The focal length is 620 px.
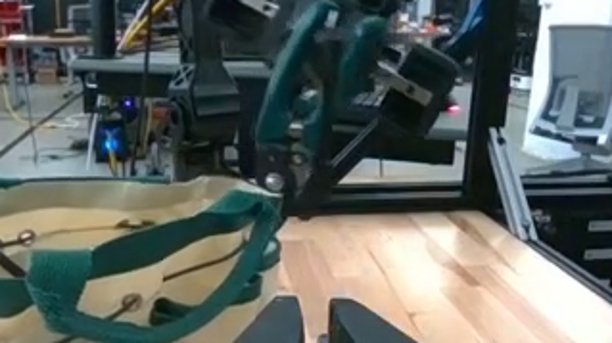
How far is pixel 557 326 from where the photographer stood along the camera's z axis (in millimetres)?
488

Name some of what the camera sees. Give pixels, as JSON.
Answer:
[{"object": "bag", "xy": [73, 305]}, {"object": "strap", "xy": [198, 303]}]

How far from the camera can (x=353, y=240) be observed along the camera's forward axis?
0.633 metres

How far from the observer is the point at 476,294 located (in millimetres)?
534

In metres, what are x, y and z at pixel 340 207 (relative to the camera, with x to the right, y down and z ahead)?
(0.038, 0.043, 0.723)

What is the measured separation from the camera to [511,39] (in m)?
0.723

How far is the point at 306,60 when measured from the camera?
406 millimetres

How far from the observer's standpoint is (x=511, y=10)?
71.1 cm

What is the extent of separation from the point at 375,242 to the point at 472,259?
95mm

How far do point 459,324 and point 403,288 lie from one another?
0.216 ft

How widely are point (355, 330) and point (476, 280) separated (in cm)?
49.6

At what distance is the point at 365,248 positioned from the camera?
613 millimetres

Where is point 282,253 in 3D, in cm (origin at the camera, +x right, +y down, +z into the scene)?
(-2.3, 8.0, 59.6)

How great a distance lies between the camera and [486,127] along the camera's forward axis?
0.748 m
